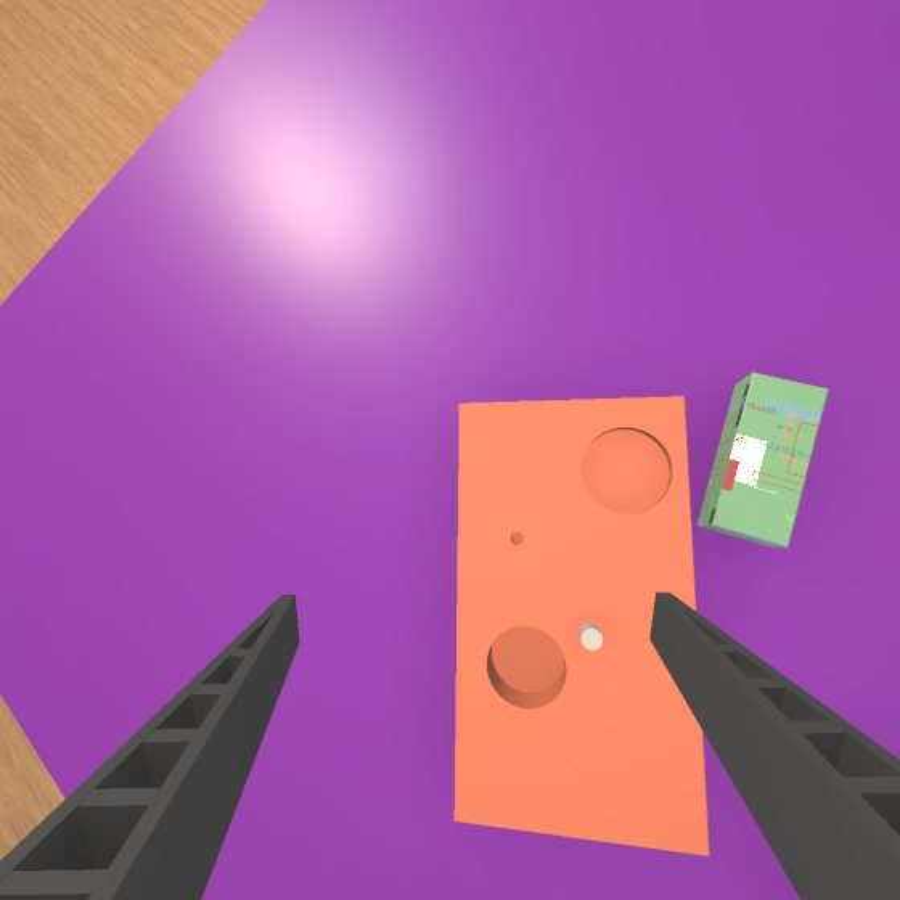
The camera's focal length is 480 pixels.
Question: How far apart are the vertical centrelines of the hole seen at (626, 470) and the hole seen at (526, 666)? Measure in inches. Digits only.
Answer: 3.3

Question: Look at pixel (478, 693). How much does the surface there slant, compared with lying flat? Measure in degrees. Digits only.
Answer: 0

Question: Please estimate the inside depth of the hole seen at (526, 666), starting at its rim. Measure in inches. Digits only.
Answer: 0.7

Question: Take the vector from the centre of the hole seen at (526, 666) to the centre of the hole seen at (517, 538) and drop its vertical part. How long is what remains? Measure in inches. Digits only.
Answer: 1.9

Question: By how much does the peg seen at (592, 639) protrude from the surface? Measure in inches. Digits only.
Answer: 0.4

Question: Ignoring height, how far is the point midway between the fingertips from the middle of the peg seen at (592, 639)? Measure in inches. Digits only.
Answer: 1.5

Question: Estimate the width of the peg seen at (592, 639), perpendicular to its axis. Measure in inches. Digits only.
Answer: 0.3

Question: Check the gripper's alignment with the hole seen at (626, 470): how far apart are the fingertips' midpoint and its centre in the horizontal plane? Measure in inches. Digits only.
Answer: 2.8

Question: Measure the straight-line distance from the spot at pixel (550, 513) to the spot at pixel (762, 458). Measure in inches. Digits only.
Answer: 3.3

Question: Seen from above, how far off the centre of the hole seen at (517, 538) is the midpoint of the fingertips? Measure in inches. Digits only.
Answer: 0.9

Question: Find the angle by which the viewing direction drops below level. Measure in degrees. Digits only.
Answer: 76

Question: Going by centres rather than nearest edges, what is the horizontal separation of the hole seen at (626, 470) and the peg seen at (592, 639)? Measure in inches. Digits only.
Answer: 2.5

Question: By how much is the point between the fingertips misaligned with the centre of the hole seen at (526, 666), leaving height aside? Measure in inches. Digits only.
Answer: 1.2

